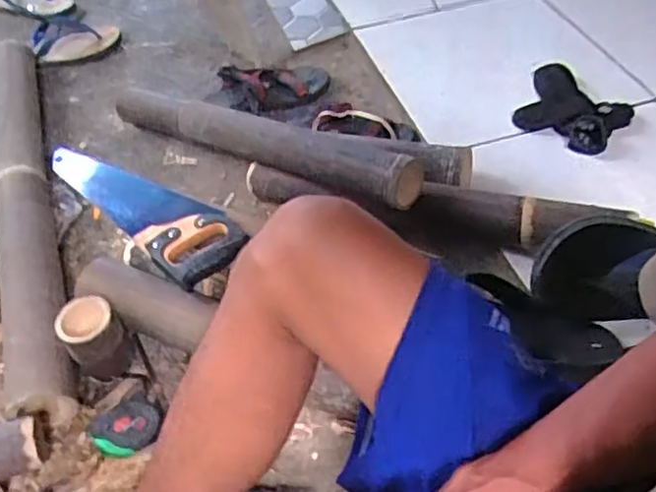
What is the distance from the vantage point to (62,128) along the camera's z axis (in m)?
1.17

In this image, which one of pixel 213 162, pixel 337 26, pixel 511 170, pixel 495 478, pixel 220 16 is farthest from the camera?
pixel 220 16

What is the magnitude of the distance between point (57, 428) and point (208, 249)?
0.944ft

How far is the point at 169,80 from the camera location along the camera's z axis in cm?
128.9

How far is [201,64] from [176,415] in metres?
0.91

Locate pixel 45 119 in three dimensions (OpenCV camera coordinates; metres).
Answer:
(-0.526, -0.236, 1.166)

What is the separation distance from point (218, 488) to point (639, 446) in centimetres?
33.8

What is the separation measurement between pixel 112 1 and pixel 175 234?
0.89 metres

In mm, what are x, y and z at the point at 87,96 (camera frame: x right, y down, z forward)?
(-486, -300, 1263)

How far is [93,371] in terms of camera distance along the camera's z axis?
807 mm

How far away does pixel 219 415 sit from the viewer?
0.55m

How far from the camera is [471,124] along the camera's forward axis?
3.677 feet

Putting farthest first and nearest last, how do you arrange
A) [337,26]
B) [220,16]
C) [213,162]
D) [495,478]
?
[220,16] → [337,26] → [213,162] → [495,478]

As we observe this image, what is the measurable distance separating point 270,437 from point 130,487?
8.09 inches

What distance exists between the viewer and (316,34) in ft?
4.25

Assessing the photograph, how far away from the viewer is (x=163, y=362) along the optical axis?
2.723 feet

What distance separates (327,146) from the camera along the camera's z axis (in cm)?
89.5

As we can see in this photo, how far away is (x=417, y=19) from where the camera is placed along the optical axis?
1266 millimetres

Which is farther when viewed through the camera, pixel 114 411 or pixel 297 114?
pixel 297 114

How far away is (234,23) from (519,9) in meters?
0.60

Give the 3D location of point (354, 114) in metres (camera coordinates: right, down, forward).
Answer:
(0.042, -0.208, 1.008)

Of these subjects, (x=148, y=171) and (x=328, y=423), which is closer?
(x=328, y=423)

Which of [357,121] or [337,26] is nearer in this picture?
[357,121]
